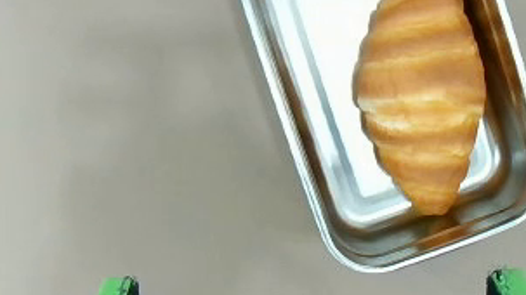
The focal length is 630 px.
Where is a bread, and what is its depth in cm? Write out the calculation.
Position in the image: (419, 73)
Opposite edges: (356, 103), (482, 67)
Apparent size = sqrt((482 - 356)^2 + (103 - 67)^2) = 131 px
Physical size ≈ 6.9 cm
Depth = focal length * physical size / apparent size = 630 * 6.9 / 131 = 33.2 cm
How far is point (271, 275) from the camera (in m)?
0.376
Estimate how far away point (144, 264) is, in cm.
37.4
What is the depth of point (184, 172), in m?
0.368
